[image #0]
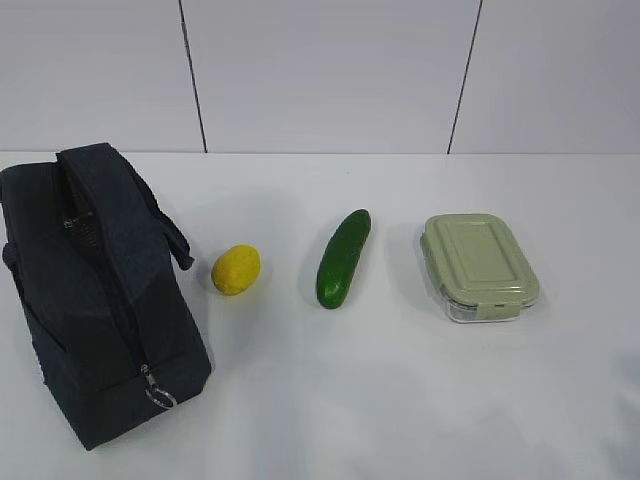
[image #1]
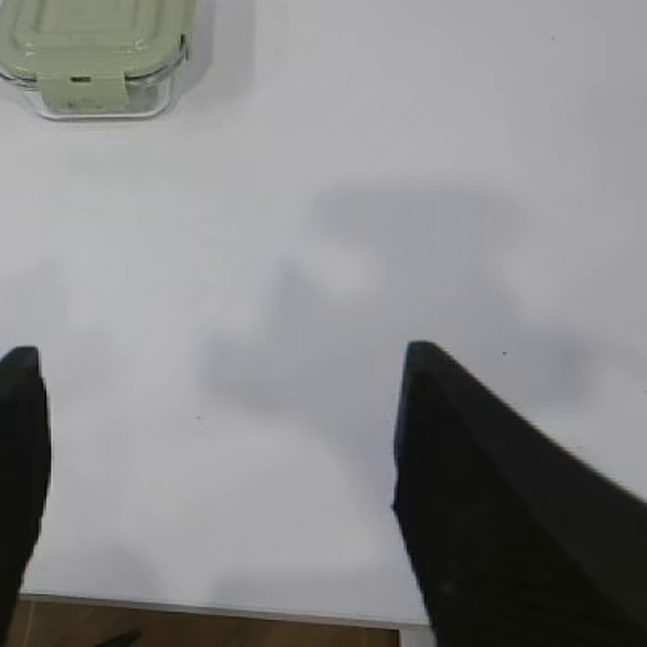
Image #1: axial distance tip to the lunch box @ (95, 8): 0.339 meters.
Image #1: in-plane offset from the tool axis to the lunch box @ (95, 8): Left 0.059 meters, then up 0.008 meters.
